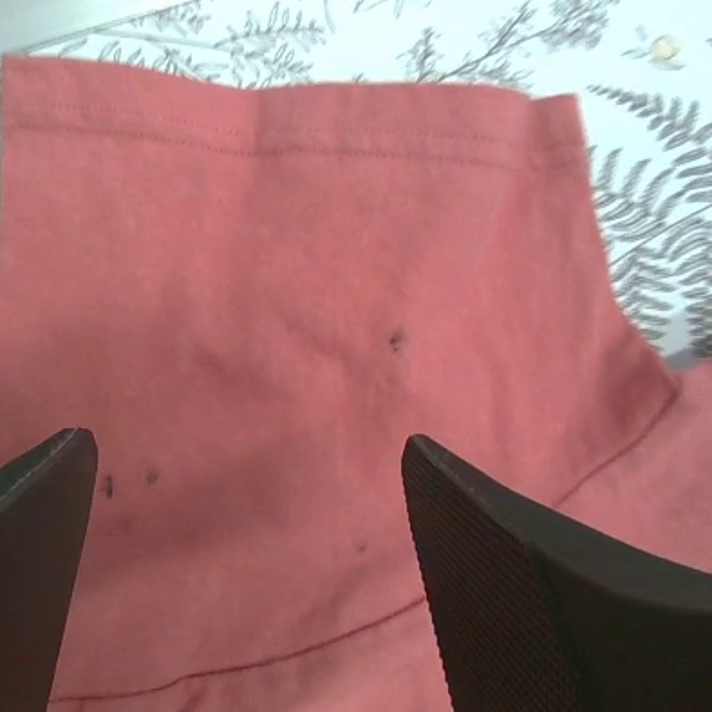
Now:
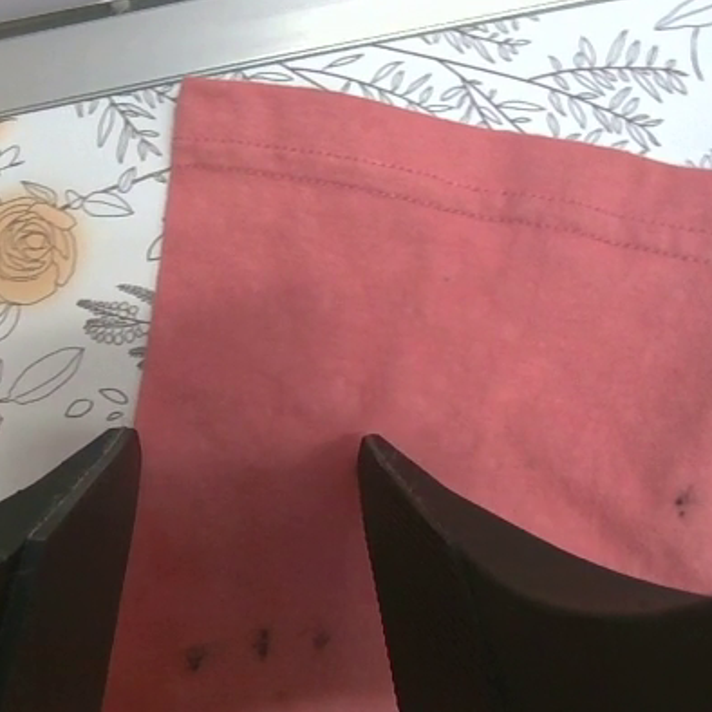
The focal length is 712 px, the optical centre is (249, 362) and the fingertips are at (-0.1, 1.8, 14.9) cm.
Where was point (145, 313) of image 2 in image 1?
out of view
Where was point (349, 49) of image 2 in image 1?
[77, 37]
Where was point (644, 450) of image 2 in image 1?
[366, 306]
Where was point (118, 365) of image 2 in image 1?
out of view
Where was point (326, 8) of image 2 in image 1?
[61, 2]
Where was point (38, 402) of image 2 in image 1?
out of view
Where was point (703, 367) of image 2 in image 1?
[403, 239]
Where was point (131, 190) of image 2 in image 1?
out of view
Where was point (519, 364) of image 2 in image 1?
[274, 254]
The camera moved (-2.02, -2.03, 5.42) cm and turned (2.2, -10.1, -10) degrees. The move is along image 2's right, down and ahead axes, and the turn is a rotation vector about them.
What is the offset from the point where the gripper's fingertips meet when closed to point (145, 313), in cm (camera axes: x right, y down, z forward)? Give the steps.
In image 1: out of view, so can't triangulate
Estimated depth ≈ 16.3 cm
Right of the camera = (x − centre x) × depth ÷ focal length = (145 − 249) × 16.3 ÷ 712 = -2.4 cm
Down from the camera = (y − centre y) × depth ÷ focal length = (313 − 362) × 16.3 ÷ 712 = -1.1 cm
Offset = (right, down, depth) − fingertips = (-2.4, -1.1, 16.3) − (-0.1, 1.8, 14.9) = (-2.3, -2.9, 1.4) cm
Is that point where the fingertips would close? no
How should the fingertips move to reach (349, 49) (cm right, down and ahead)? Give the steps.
In image 1: (77, 37)
Lens distortion: small
Corrected for the turn = (77, 37) rotated by (-2.2, 10.1, 10) degrees = (261, 62)
Parallax in x = 261 − 349 = -88 px
Pixels from centre = 261 − 249 = 12 px
Depth = (focal length × move right − pixels from centre × move ahead) ÷ parallax = (712 × (-2.02) − 12 × 5.42) ÷ (-88) = (-1438.24 − 65.04) ÷ (-88) = -1503.28 ÷ (-88) = 17.1 cm
Right of the camera = (x − centre x) × depth ÷ focal length = (349 − 249) × 17.1 ÷ 712 = 2.4 cm
Down from the camera = (y − centre y) × depth ÷ focal length = (49 − 362) × 17.1 ÷ 712 = -7.5 cm
Offset = (right, down, depth) − fingertips = (2.4, -7.5, 17.1) − (-0.1, 1.8, 14.9) = (2.5, -9.3, 2.2) cm
Is that point where the fingertips would close? no
